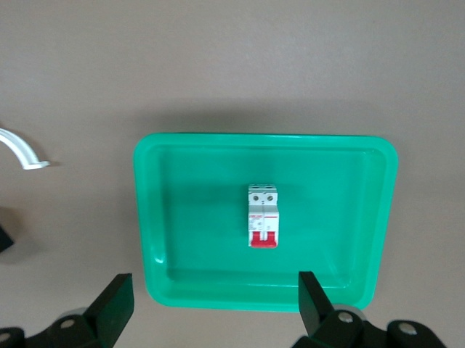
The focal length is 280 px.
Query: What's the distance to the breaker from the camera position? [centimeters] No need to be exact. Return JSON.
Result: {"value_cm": 33}
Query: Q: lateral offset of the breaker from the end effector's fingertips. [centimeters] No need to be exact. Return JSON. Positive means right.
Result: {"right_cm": 5}
